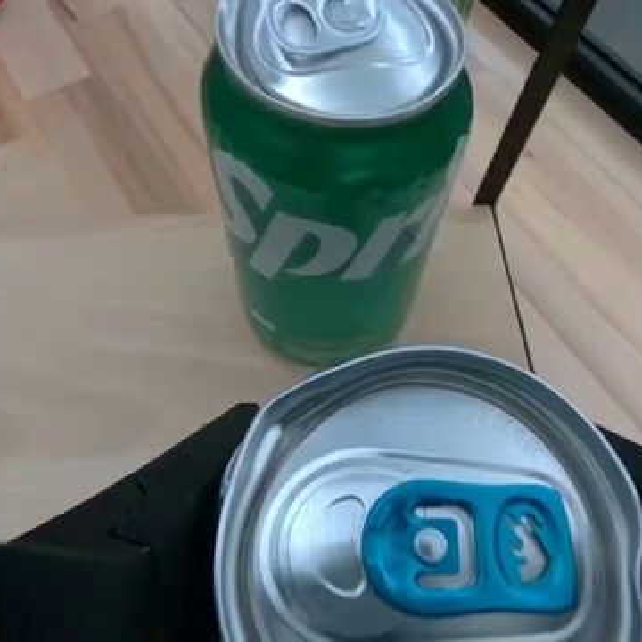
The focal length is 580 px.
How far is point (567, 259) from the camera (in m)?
0.304
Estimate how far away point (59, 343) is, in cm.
21.9
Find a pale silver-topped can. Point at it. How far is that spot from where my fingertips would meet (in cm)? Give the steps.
Where the fingertips would meet: pixel (402, 425), depth ≈ 10.9 cm
Pale silver-topped can: pixel (430, 518), depth ≈ 6.5 cm
Forward = object depth − fingertip depth = 6.5 − 10.9 = -4.4 cm
Right of the fingertips ≈ -0.1 cm
Down from the fingertips ≈ 0.3 cm
Distance = √(forward² + right² + down²) = √((-4.4)² + (-0.1)² + 0.3²) = 4.4 cm
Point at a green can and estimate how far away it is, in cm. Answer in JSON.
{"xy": [336, 90], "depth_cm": 11.5}
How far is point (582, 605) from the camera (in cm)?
6.3
